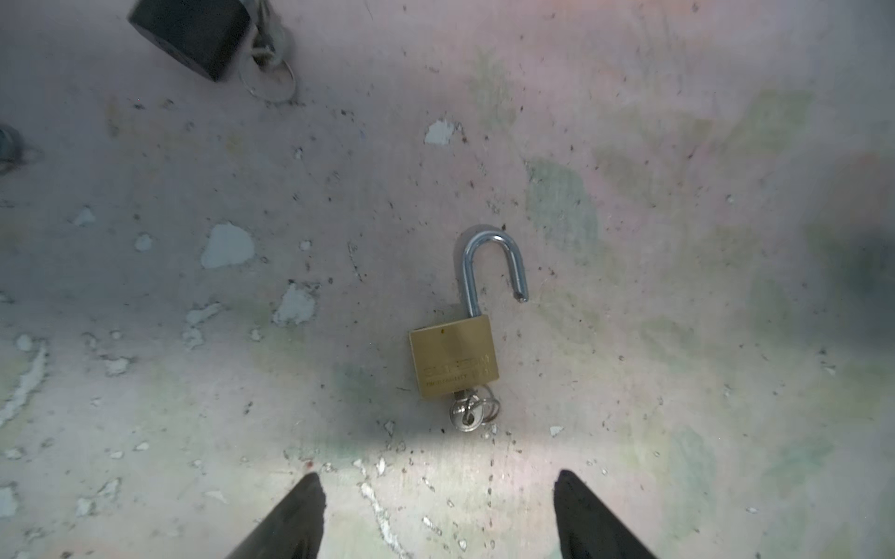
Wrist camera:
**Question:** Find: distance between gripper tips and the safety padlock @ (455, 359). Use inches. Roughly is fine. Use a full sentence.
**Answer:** The gap from the gripper tips to the safety padlock @ (455, 359) is around 2 inches.

